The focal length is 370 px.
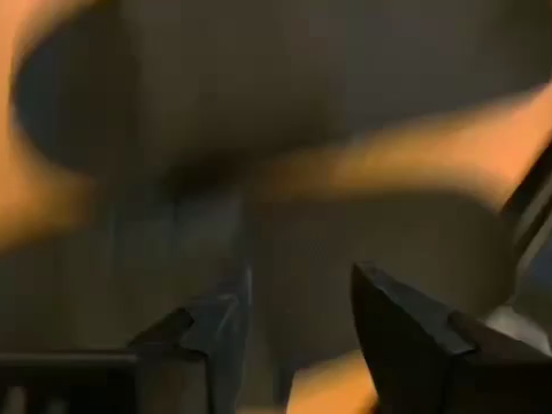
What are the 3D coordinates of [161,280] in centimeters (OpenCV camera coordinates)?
(-5.9, 3.8, 18.9)

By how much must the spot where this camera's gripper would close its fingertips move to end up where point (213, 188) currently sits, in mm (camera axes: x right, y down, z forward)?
(-35, -29, 70)

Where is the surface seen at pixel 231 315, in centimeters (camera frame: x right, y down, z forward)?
(-1.0, 2.3, 7.9)

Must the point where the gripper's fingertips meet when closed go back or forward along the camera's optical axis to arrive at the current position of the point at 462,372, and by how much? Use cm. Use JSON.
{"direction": "back", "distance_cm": 5.9}

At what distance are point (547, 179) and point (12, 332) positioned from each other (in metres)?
0.295

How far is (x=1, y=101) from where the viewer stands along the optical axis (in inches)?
5.86

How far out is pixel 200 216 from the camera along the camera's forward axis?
0.181 meters

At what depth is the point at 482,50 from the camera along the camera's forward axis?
0.626ft

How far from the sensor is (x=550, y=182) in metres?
0.213

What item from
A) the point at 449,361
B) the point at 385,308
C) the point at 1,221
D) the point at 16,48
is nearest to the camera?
the point at 449,361

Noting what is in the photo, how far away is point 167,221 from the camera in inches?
7.09

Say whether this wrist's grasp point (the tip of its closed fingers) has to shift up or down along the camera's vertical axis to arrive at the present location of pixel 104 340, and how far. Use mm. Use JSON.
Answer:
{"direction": "down", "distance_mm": 50}

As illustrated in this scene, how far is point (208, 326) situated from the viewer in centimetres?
6.6

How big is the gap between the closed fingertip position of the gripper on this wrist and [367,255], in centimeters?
8.9

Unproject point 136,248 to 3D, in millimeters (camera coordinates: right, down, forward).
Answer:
(-72, 22, 188)

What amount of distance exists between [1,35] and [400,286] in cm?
17.8

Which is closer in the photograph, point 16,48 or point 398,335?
point 398,335

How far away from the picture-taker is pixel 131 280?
0.622ft

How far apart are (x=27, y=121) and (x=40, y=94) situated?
0.043 feet

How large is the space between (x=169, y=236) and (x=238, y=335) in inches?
4.05

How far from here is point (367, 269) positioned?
0.095 m

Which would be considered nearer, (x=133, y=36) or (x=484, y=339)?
(x=484, y=339)

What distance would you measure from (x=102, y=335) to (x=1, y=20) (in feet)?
0.496

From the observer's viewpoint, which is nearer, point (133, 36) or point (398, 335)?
point (398, 335)

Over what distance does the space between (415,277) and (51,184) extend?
189mm

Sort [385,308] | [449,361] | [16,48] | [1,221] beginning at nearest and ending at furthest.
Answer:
[449,361]
[385,308]
[16,48]
[1,221]

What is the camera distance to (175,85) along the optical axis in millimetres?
167
